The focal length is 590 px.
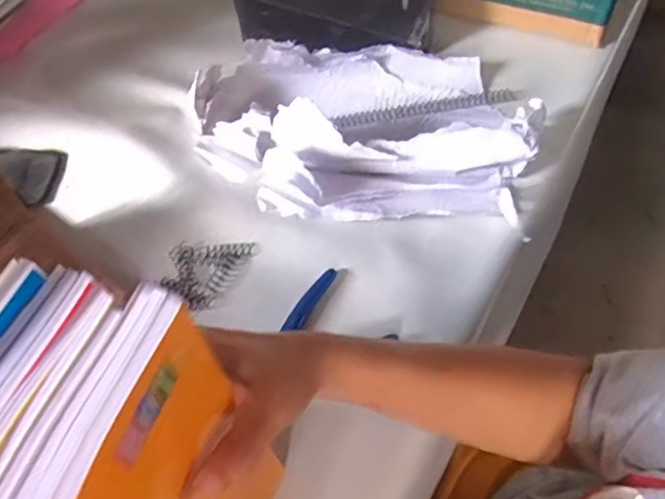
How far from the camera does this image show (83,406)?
194 mm

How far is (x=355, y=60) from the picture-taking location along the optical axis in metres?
0.59

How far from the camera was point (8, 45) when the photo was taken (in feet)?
2.23

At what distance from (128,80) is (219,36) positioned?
0.11 metres

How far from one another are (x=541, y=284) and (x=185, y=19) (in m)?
0.99

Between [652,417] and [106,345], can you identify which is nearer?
[106,345]

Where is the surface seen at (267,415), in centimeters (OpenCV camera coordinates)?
(-3.0, 7.8, 27.5)

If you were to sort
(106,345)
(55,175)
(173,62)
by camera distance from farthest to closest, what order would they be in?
1. (173,62)
2. (55,175)
3. (106,345)

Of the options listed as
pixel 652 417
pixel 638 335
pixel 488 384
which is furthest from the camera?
pixel 638 335

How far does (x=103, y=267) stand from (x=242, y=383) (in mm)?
292

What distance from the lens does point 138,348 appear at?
202 mm

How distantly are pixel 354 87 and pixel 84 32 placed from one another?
345mm

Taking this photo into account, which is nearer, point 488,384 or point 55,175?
point 488,384

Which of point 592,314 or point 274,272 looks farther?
point 592,314

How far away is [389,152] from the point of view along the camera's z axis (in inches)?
20.16

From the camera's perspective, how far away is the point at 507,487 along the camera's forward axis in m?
0.52

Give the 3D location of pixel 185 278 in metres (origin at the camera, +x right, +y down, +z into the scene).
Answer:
(-0.126, 0.025, 0.503)

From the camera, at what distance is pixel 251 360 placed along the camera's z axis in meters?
0.29

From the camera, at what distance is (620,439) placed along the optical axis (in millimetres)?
308

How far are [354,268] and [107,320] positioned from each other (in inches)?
12.09

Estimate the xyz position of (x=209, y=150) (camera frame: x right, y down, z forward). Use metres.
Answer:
(-0.111, -0.089, 0.531)

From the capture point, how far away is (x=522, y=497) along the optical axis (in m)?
0.49

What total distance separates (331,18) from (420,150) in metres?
0.19
